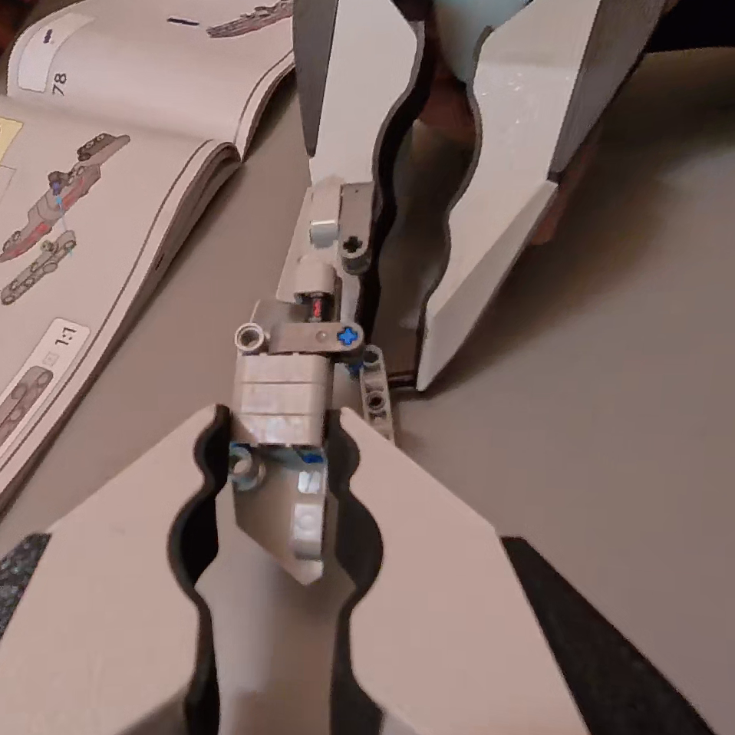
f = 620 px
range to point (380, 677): 7 cm.
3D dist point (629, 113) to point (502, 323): 11 cm.
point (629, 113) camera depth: 28 cm.
